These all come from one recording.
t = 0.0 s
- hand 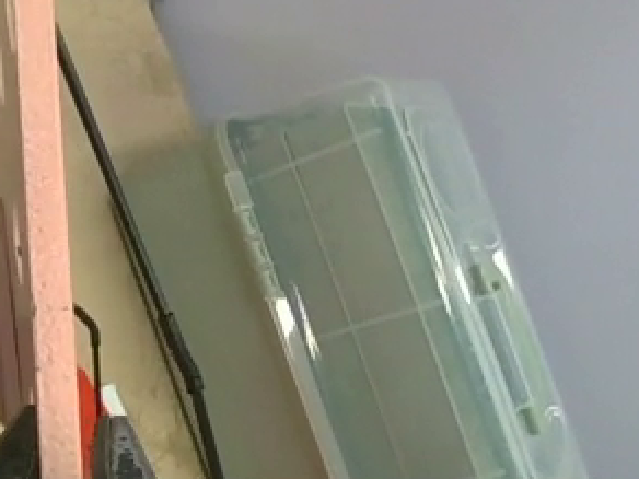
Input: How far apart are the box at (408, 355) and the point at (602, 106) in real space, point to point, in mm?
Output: Roughly 307 mm in a straight line.
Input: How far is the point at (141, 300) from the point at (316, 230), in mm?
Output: About 144 mm apart.
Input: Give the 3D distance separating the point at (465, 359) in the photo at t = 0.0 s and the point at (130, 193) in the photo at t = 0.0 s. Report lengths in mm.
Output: approx 250 mm
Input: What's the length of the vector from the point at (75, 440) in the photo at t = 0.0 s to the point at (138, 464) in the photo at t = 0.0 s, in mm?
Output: They're about 8 mm apart.
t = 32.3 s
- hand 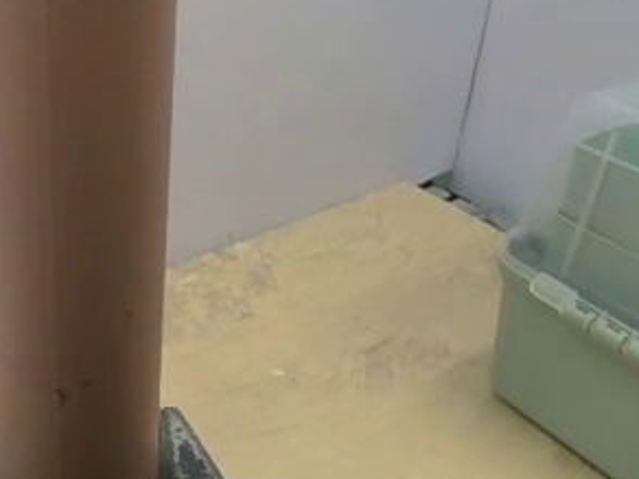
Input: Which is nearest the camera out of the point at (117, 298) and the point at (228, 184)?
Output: It's the point at (117, 298).
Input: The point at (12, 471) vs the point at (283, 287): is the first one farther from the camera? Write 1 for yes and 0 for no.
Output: 0
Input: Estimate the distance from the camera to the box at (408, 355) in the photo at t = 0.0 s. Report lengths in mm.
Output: Close to 611 mm.
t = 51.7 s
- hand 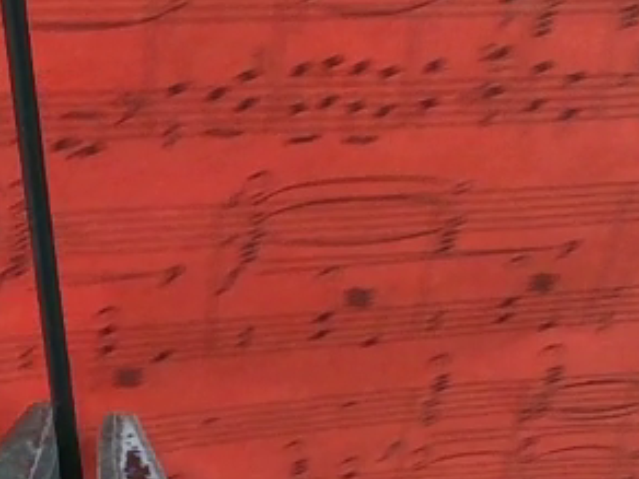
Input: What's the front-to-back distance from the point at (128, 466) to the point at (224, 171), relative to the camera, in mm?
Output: Around 44 mm deeper.
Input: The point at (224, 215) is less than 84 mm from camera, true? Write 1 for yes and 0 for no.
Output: 0
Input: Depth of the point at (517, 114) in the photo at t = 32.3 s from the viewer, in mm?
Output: Depth: 895 mm.
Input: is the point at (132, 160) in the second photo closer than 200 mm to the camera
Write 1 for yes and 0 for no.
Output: 1
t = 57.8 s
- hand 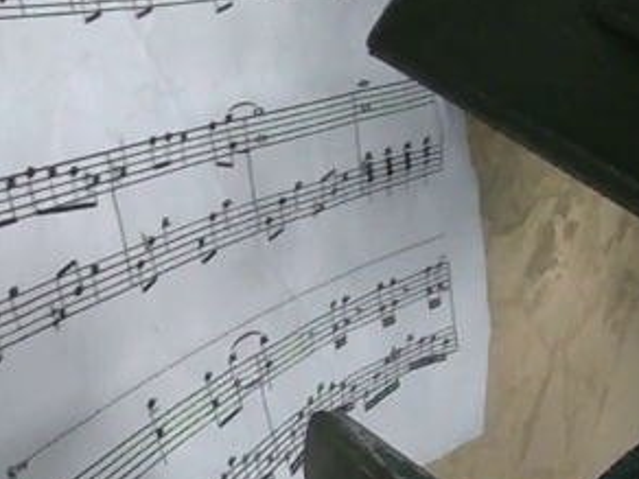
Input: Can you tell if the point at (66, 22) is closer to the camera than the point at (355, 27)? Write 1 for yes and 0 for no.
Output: 1
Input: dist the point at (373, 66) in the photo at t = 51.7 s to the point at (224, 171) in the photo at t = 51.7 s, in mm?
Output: Roughly 29 mm.
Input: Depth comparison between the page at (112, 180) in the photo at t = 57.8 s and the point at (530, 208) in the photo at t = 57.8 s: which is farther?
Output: The point at (530, 208) in the photo at t = 57.8 s, it's more distant.
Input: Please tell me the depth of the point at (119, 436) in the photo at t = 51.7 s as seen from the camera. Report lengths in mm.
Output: Depth: 124 mm.
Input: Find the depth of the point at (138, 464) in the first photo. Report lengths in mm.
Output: It's 111 mm away.
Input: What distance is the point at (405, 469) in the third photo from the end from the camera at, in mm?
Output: 589 mm.
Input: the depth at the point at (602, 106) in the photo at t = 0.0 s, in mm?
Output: That's 802 mm.
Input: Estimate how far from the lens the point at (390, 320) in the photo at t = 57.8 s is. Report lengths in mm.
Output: 260 mm, roughly.
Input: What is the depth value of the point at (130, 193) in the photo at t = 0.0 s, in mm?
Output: The point at (130, 193) in the photo at t = 0.0 s sits about 659 mm away.
